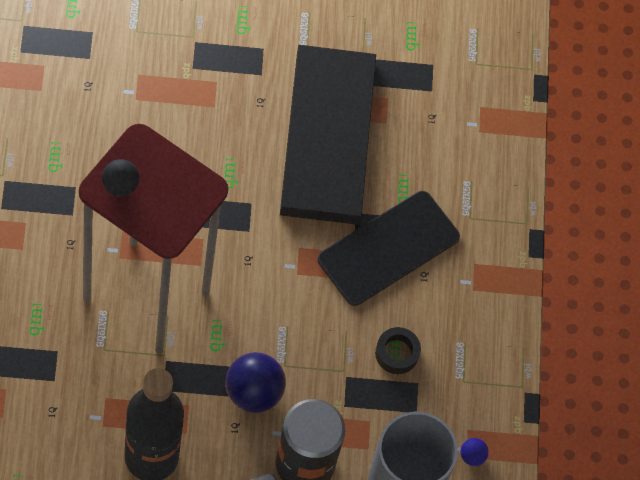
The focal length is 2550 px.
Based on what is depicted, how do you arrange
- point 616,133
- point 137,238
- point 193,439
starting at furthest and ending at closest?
point 616,133
point 193,439
point 137,238

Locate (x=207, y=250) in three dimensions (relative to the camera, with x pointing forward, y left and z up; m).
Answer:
(2.761, 0.122, -0.011)

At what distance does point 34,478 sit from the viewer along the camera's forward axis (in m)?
2.772

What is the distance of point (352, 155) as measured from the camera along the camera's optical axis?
2.937 m

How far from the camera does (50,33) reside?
9.819 ft

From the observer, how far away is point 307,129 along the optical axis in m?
2.945

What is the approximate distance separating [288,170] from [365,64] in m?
0.167

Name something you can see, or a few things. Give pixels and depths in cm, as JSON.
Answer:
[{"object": "ball", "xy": [474, 452], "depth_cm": 279.8}]

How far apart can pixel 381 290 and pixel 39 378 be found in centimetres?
39.9

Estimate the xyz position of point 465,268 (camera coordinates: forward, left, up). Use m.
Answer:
(2.919, -0.167, -0.033)

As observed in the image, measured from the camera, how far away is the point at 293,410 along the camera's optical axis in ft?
8.861

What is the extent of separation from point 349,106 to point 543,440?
0.874 metres

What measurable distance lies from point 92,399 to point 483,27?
0.663 metres

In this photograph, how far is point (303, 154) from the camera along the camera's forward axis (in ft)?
9.618

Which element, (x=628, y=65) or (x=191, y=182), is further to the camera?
(x=628, y=65)

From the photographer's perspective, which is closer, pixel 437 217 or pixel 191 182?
pixel 191 182

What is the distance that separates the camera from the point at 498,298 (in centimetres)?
290.7

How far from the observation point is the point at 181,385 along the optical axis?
111.45 inches
